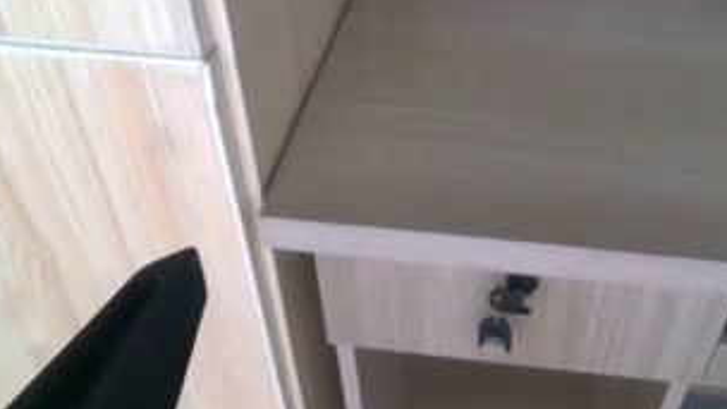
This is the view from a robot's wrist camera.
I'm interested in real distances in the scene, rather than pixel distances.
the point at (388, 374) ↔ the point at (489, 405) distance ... 26 centimeters.
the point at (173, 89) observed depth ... 45 centimeters.
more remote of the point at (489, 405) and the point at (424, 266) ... The point at (489, 405).
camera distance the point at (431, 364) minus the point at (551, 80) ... 45 centimeters.
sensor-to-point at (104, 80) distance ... 46 centimeters.
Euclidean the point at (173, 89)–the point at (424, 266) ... 19 centimeters.
